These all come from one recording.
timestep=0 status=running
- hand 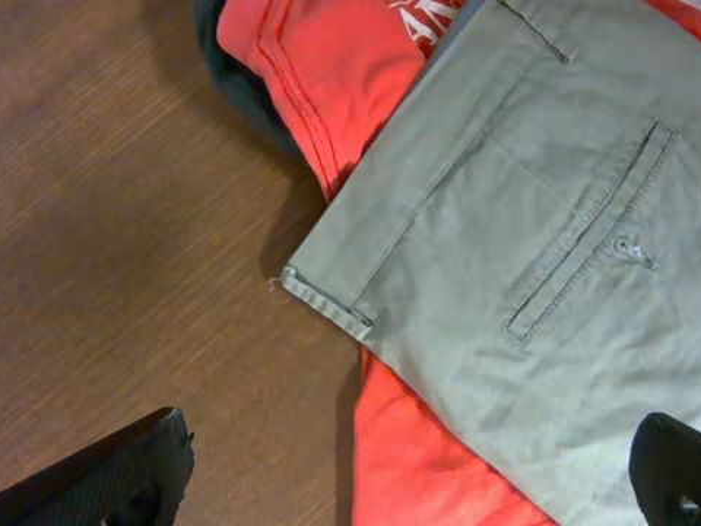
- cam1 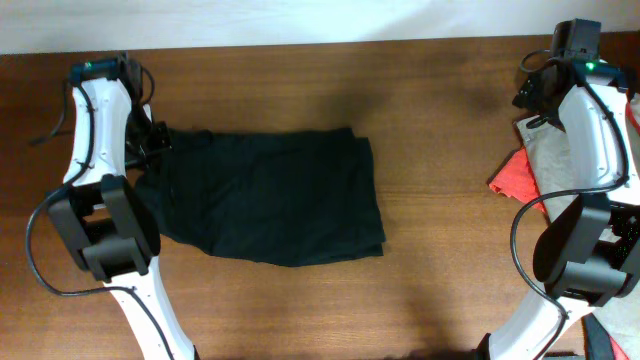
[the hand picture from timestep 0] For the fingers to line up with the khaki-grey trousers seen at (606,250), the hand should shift 9.8 centimeters right.
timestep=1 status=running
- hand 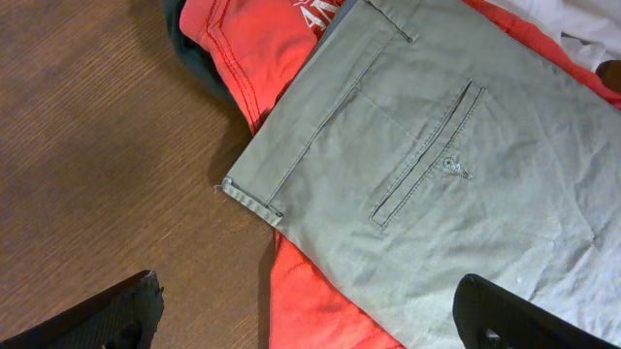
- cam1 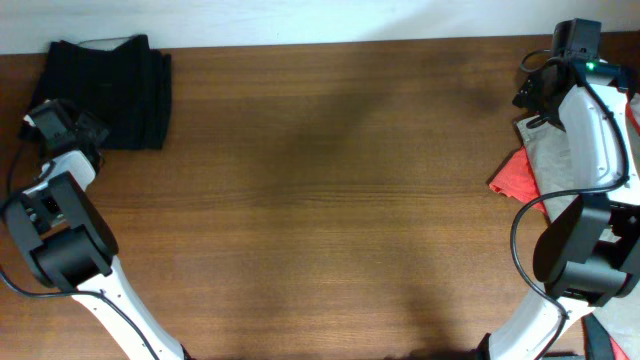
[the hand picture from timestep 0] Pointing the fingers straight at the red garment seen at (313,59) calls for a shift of 4.4 centimeters left and 6.6 centimeters up.
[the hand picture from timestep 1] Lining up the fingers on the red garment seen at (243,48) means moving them 4.4 centimeters left and 6.0 centimeters up.
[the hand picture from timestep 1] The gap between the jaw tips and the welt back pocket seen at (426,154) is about 17.6 centimeters.
